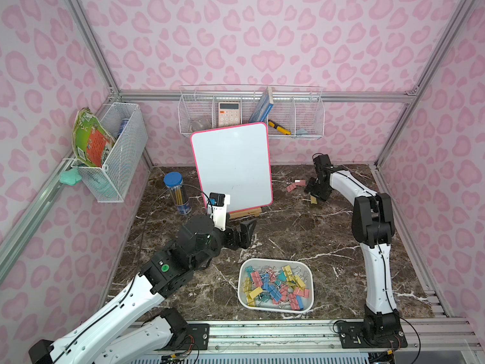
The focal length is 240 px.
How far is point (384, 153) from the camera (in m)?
1.208
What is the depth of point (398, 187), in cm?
114.0
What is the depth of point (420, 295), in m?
0.829
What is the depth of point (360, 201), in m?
0.631
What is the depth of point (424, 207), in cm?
96.9
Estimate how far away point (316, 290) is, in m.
0.839
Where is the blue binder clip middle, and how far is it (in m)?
(274, 292), 0.789 m
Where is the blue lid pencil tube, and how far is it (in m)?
(174, 180), 0.907 m
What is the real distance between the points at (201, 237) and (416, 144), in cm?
98.6
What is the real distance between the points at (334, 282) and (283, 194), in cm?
43.0
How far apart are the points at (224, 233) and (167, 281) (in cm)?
17.5
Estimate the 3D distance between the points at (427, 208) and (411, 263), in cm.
23.4
